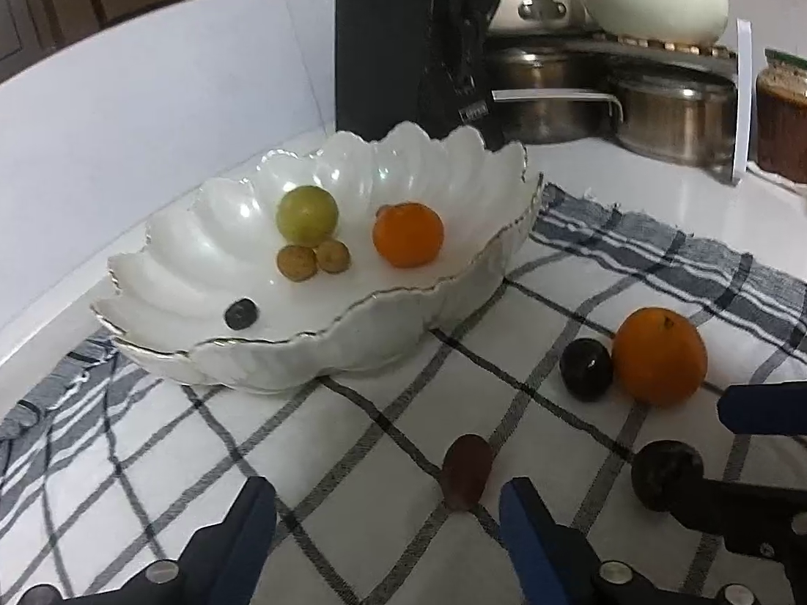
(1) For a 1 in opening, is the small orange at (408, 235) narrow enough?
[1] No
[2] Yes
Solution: [1] No
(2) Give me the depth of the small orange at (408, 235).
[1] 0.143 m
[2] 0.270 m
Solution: [2] 0.270 m
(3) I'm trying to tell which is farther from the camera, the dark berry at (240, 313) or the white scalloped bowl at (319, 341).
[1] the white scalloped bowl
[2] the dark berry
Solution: [2] the dark berry
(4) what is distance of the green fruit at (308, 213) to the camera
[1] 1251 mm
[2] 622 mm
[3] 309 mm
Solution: [3] 309 mm
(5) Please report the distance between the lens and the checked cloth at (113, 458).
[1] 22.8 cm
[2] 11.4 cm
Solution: [1] 22.8 cm
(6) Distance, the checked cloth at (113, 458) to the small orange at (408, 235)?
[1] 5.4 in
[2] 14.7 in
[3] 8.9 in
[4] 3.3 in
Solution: [3] 8.9 in
